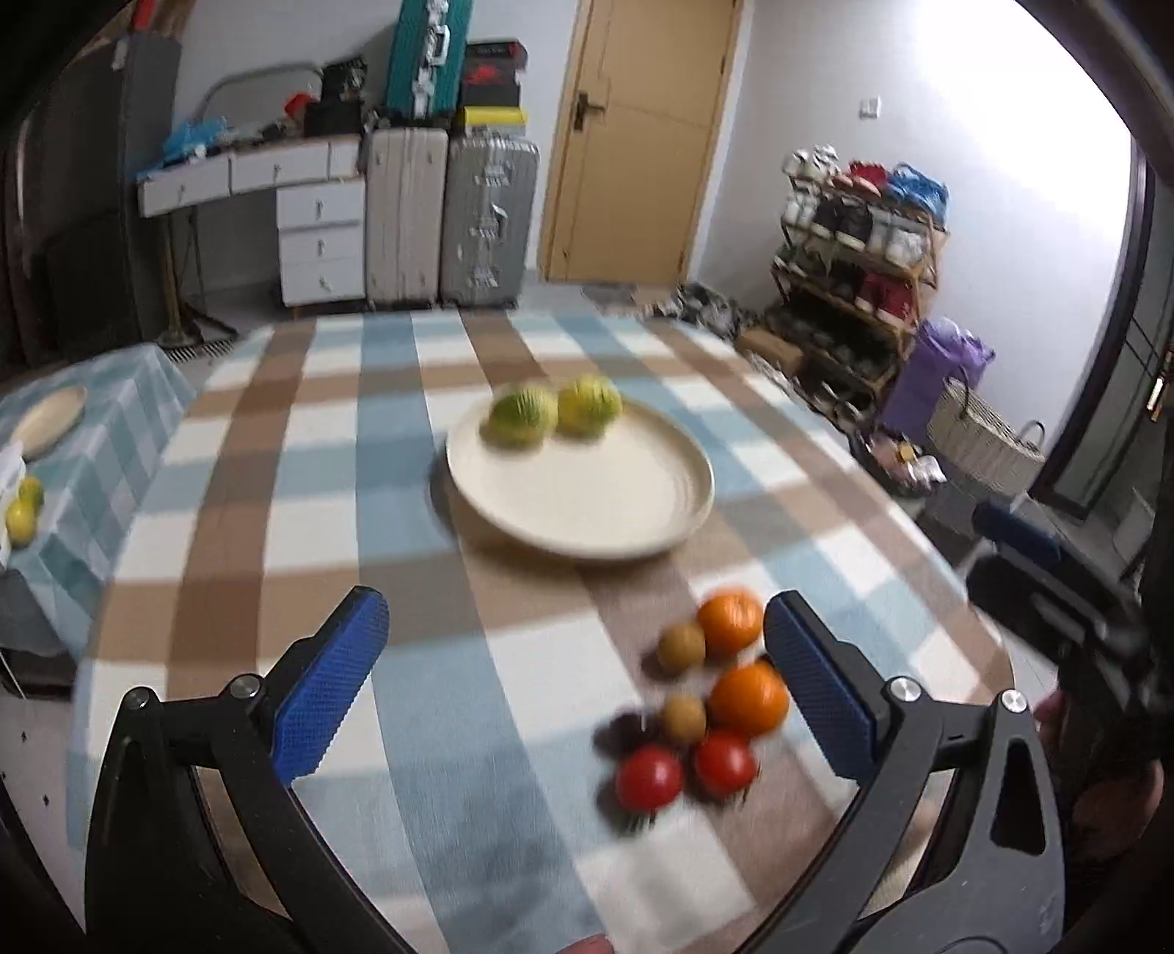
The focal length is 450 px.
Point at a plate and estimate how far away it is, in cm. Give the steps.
Pixel: (625, 494)
Edge pixels: (454, 480), (713, 477)
Apparent size = √((713 − 454)² + (480 − 477)²) = 259 px
Actual size ≈ 19.4 cm
Depth = focal length × actual size ÷ apparent size = 450 × 19.4 ÷ 259 = 33.7 cm
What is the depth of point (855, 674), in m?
0.067
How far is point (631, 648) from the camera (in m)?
0.247
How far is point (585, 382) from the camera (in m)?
0.391
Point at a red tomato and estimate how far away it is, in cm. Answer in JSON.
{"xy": [650, 776], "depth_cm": 16.5}
